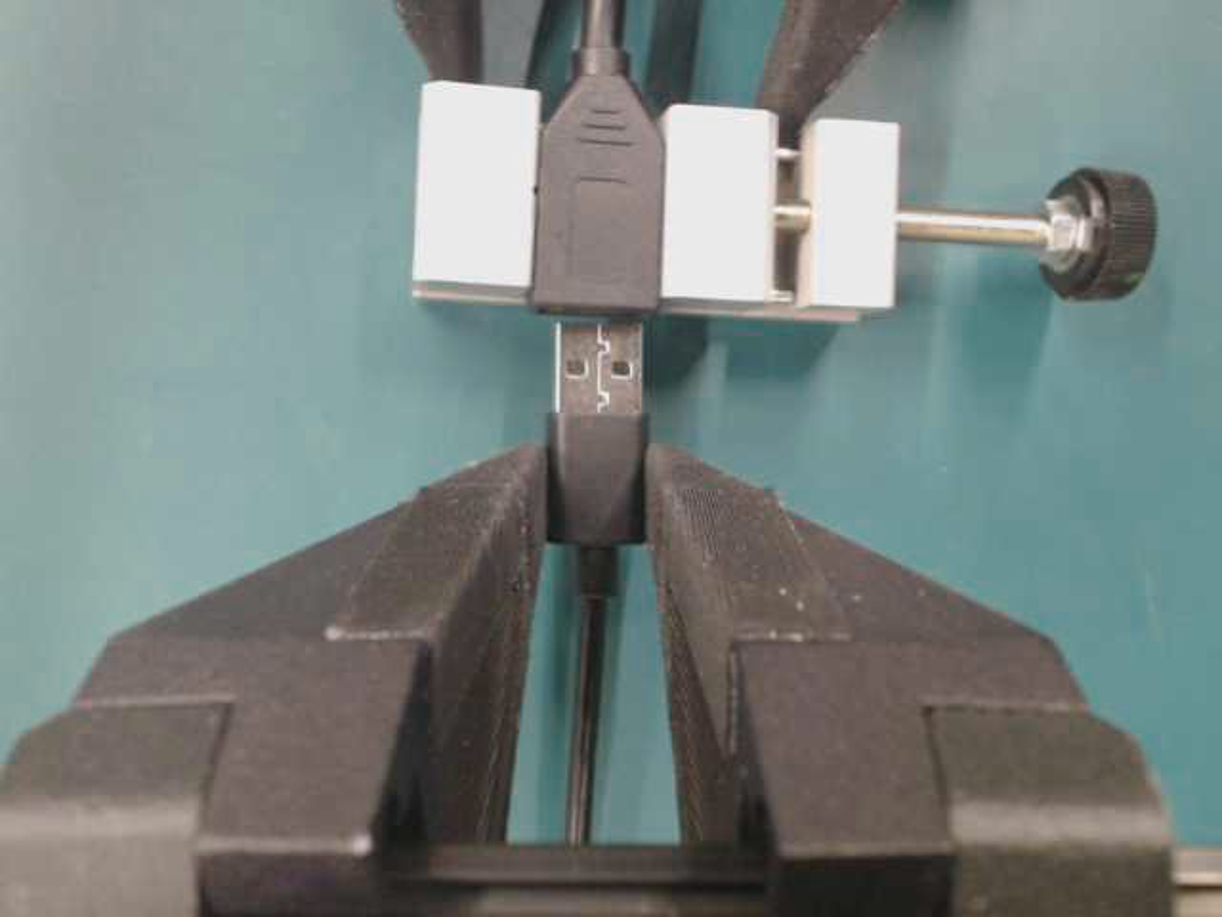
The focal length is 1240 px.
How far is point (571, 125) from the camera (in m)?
0.168
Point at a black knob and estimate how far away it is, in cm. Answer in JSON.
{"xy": [1114, 199], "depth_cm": 18.1}
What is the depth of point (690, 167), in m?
0.169
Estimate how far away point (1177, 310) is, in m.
0.205
